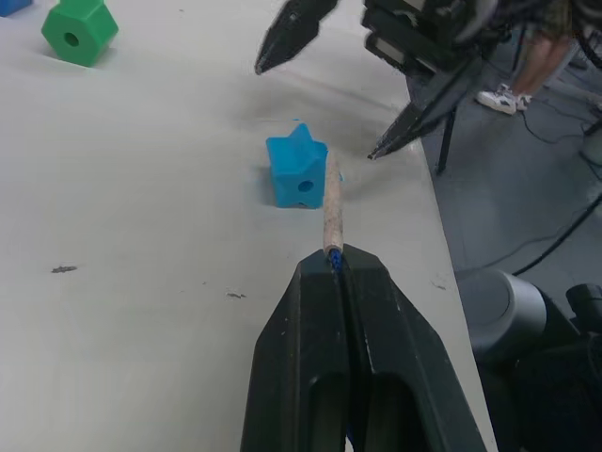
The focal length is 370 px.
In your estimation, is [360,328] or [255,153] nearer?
[360,328]

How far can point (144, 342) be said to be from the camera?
4.91 inches

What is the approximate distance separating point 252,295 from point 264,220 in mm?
42

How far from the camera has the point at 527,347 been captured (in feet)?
1.054

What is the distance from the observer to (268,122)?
0.761 ft

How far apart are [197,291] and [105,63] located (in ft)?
0.590

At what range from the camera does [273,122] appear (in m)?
0.233

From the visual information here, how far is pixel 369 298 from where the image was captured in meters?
0.068

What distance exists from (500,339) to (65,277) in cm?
33.5

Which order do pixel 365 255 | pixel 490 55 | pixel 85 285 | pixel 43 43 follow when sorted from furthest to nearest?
pixel 43 43 > pixel 490 55 > pixel 85 285 > pixel 365 255

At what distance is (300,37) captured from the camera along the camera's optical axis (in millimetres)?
206

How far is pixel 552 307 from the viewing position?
34.1 centimetres

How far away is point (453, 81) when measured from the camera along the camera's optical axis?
6.98 inches

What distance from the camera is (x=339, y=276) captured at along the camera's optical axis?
0.078 m

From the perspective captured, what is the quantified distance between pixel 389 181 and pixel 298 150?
0.075 metres

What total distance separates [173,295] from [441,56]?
0.165 meters

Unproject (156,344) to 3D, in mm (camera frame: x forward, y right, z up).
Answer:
(125, -49, -41)

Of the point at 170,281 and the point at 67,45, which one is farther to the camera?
the point at 67,45

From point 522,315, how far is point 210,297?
11.88 inches

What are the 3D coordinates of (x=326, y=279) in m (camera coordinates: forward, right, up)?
(0.075, 0.006, -0.011)

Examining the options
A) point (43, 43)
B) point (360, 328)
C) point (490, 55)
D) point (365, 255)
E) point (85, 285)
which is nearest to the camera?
point (360, 328)

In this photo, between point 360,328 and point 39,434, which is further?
point 39,434

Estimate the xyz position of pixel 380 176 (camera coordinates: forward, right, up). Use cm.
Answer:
(22.5, 5.0, 2.9)
